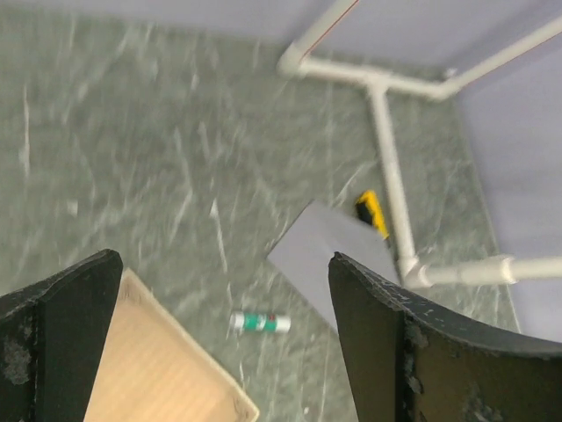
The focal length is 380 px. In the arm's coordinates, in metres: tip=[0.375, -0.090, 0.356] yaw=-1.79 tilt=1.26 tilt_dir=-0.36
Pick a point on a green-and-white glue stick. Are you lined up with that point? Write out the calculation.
Green-and-white glue stick: at (246, 321)
Where the gripper would land if lowered straight down: (110, 315)
Gap right in the picture ≈ 0.165 m
Gap up in the picture ≈ 0.001 m
Picture right, in the arm's axes = (cos(yaw), sin(yaw)) = (cos(-1.79), sin(-1.79)) = (-0.217, -0.976)
Picture up, in the arm's axes = (-sin(yaw), cos(yaw)) = (0.976, -0.217)
Move = gap right × picture right + gap up × picture up = 0.165 × (-0.217, -0.976) + 0.001 × (0.976, -0.217) = (-0.035, -0.161) m
Goal = tip + move = (0.375, -0.090) + (-0.035, -0.161) = (0.340, -0.251) m
Distance to move = √((-0.035)² + (-0.161)²) = 0.165 m
Lined up (within 0.02 m)? 0.165 ≥ 0.02, so no
